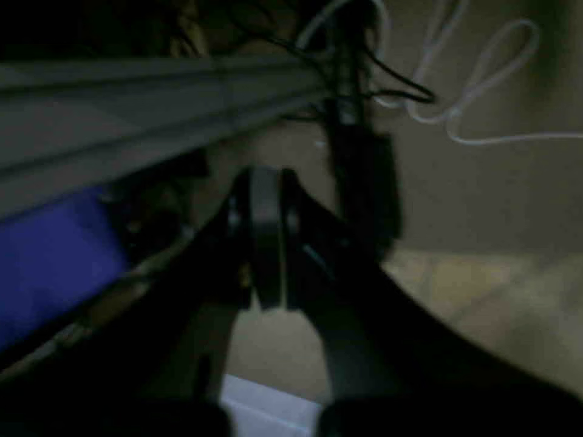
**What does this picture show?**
It shows a dark gripper over a dimly lit brownish surface with loose cables, a long grey bar and a patch of blue.

**For the grey rail at (71, 133) and the spot at (473, 297), whose distance to the camera is larger? Reply in plain English.**
Looks like the spot at (473, 297).

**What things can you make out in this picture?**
A dark gripper, cables, a long grey bar, something blue, a black object

**Estimate how far from the lens the spot at (439, 304) is. Reply in plain English.**
Close to 47.0 cm.

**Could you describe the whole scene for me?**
This is a dim, blurry view past a dark gripper that reaches up from the bottom of the picture. A long grey bar and a blue area are on the left, while pale and black cables lie across a brownish surface at the top and right. A dark, elongated object sits just beyond the gripper's tips.

**Give the 3D distance separating the spot at (473, 297) and the grey rail at (71, 133). Reply in plain English.**
About 47.6 cm apart.

